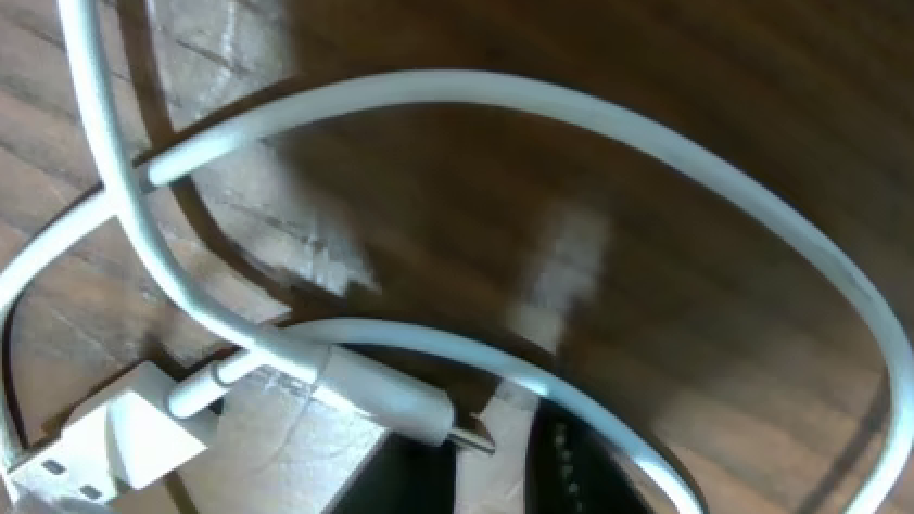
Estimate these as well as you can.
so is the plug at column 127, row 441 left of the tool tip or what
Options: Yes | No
Yes
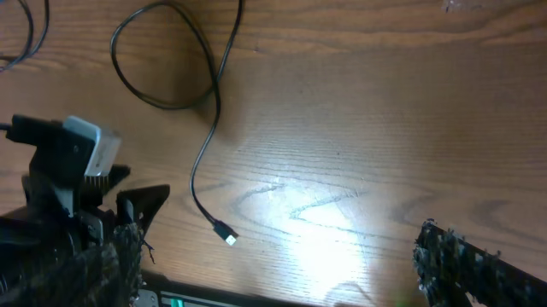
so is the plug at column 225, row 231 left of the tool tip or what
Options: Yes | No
Yes
